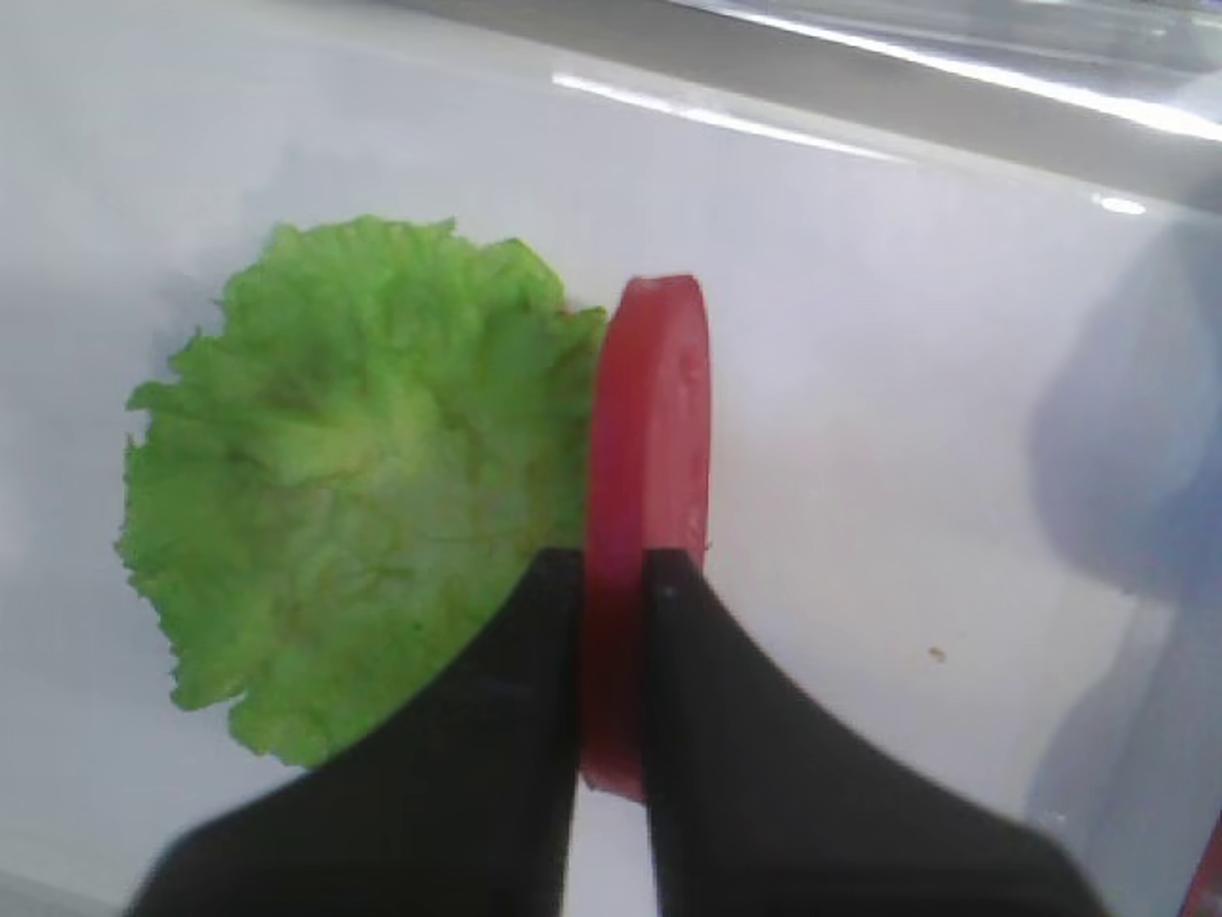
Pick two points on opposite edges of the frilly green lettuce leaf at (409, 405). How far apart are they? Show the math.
True size ≈ 12.7 cm
Endpoints: (177, 656), (541, 264)
Size in pixels = sqrt((541 - 177)^2 + (656 - 264)^2) = 535 px
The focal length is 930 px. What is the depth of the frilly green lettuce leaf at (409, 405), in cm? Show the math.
Distance from the camera = focal length * true size / size in pixels = 930 * 12.7 / 535 = 22.1 cm
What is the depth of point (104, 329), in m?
0.220
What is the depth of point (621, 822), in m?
0.224
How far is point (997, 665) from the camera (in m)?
0.210
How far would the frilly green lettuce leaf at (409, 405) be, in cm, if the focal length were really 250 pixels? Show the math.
Distance from the camera = focal length * true size / size in pixels = 250 * 12.7 / 535 = 5.9 cm
